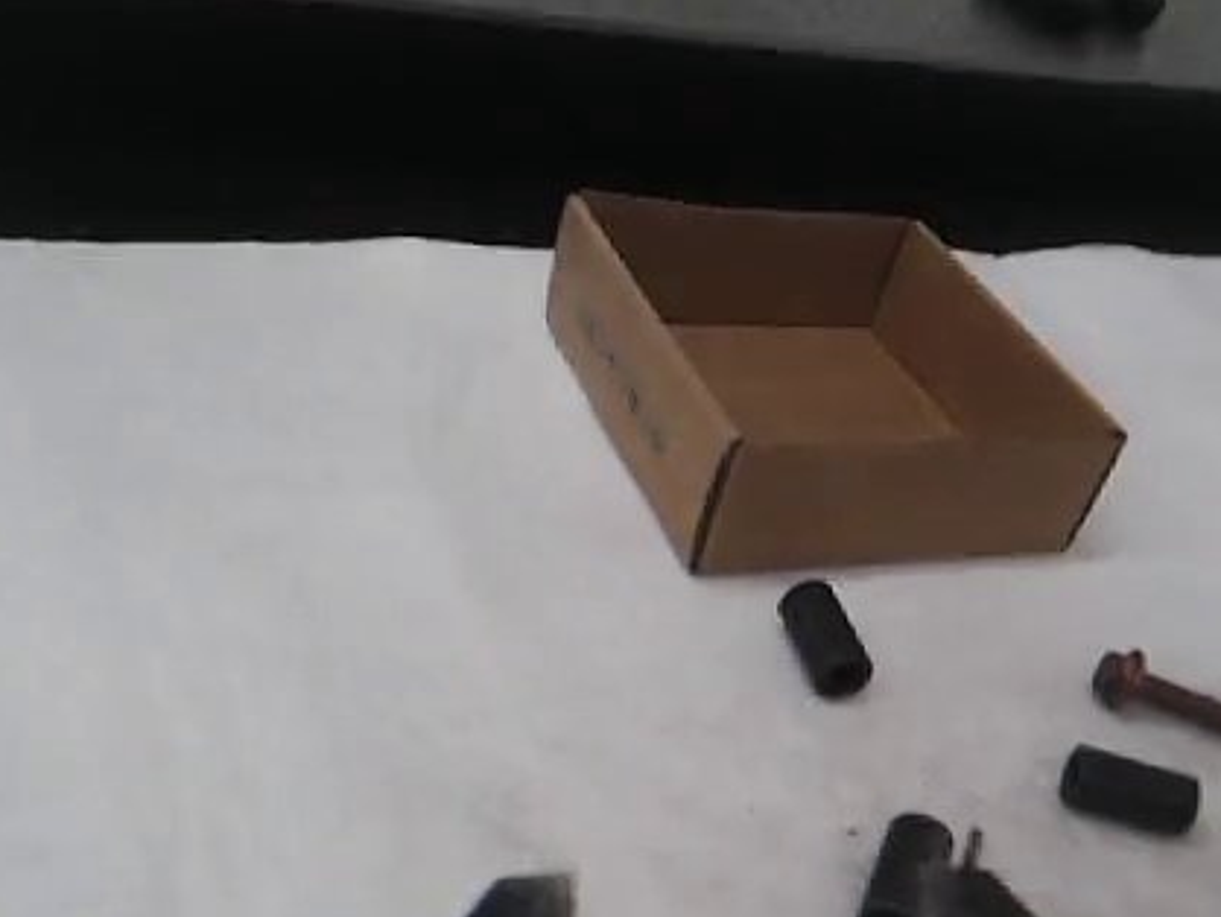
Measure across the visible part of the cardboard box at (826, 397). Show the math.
Physical span ~ 18.1 cm
Edges: (575, 376), (1113, 421)
Apparent span = sqrt((1113 - 575)**2 + (421 - 376)**2) = 540 px
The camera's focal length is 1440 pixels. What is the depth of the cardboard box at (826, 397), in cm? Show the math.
Depth = focal length * physical span / apparent span = 1440 * 18.1 / 540 = 48.3 cm
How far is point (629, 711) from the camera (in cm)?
38.1
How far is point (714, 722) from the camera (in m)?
0.386
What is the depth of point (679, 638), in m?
0.410
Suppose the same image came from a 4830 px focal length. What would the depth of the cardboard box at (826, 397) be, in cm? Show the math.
Depth = focal length * physical span / apparent span = 4830 * 18.1 / 540 = 161.9 cm
